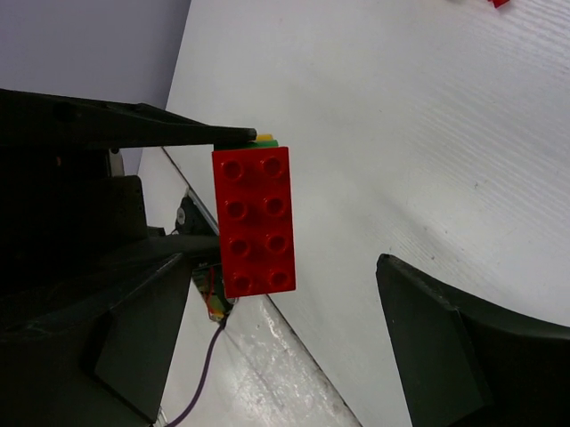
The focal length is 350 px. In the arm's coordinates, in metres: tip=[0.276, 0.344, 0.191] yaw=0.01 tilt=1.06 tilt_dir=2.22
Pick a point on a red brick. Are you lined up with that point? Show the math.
Red brick: pixel (254, 223)
Going straight down, the gripper lands at: (288, 259)
Error right in the picture ≈ -0.009 m
Error up in the picture ≈ 0.016 m
Picture right, in the arm's axes = (cos(yaw), sin(yaw)) = (cos(0.01), sin(0.01)) = (1.000, 0.010)
Picture up, in the arm's axes = (-sin(yaw), cos(yaw)) = (-0.010, 1.000)
Move = error right · picture right + error up · picture up = -0.009 · (1.000, 0.010) + 0.016 · (-0.010, 1.000) = (-0.009, 0.016) m
New position = tip + move = (0.276, 0.344) + (-0.009, 0.016) = (0.267, 0.360) m
Distance to move = √((-0.009)² + 0.016²) = 0.018 m
Lined up (within 0.02 m)? 0.018 < 0.02, so yes
